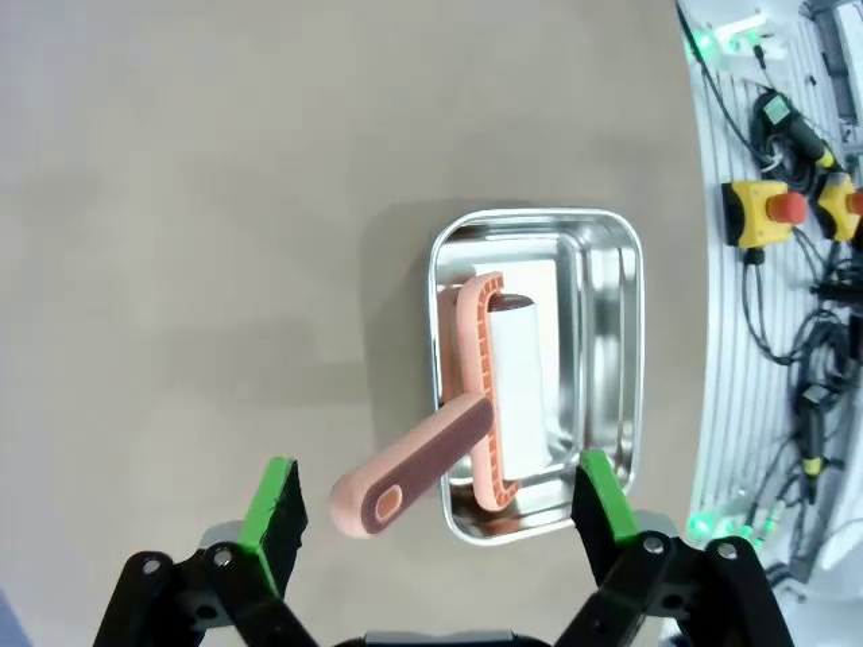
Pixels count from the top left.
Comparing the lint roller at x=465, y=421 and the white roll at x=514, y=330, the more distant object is the white roll.
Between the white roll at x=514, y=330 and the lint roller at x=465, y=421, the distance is 7 centimeters.
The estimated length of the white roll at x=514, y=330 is 11 centimeters.
